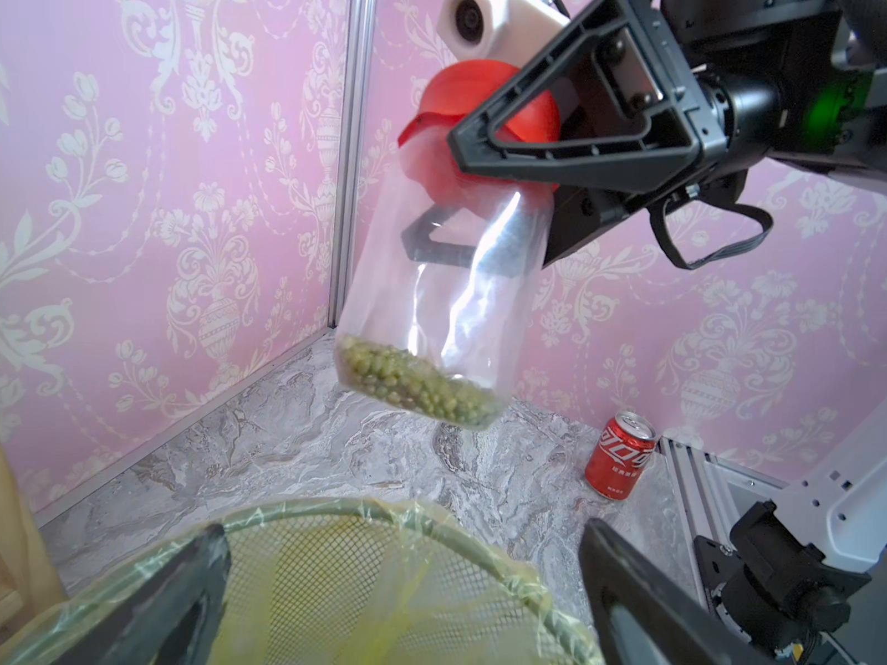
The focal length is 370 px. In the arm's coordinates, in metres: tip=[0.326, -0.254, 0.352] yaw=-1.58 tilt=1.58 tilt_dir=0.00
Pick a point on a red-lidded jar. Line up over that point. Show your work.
Red-lidded jar: pixel (442, 311)
Spot straight below the gripper: below the image
Offset right in the image ≈ 0.007 m
Offset up in the image ≈ 0.057 m
Image right, in the arm's axes = (cos(yaw), sin(yaw)) = (cos(-1.58), sin(-1.58)) = (-0.009, -1.000)
Image up, in the arm's axes = (-sin(yaw), cos(yaw)) = (1.000, -0.009)
Move = offset right · image right + offset up · image up = 0.007 · (-0.009, -1.000) + 0.057 · (1.000, -0.009) = (0.057, -0.008) m
Target = tip + move = (0.326, -0.254) + (0.057, -0.008) = (0.383, -0.262) m
Distance to move = √(0.057² + (-0.008)²) = 0.058 m
Lined up to begin with (within 0.02 m)? 0.058 ≥ 0.02, so no
